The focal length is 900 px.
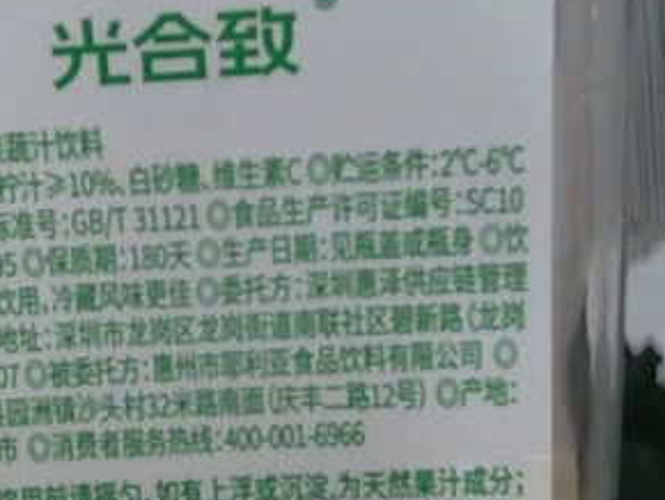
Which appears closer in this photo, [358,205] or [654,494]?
[358,205]

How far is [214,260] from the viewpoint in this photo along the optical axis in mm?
63

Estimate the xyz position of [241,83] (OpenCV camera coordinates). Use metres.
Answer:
(-0.006, -0.011, 0.062)

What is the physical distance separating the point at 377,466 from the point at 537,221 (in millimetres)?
21

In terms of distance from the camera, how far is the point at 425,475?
66 millimetres

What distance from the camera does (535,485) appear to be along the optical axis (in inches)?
2.64

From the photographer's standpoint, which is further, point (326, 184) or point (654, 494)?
point (654, 494)

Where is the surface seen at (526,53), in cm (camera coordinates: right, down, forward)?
(1.3, -1.3, 6.3)

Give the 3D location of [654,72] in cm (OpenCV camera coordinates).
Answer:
(23.2, -12.8, 68.5)

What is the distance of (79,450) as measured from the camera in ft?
0.21

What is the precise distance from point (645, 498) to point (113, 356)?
0.39m

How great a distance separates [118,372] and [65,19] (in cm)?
2.5

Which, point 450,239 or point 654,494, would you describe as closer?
point 450,239

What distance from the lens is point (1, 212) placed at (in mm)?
62

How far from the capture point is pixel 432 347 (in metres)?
0.07

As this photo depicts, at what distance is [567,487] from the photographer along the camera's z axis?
67mm

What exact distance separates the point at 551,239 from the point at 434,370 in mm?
12

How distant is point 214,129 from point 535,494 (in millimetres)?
35

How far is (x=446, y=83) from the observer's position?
6.3 cm

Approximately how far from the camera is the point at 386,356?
0.07 metres
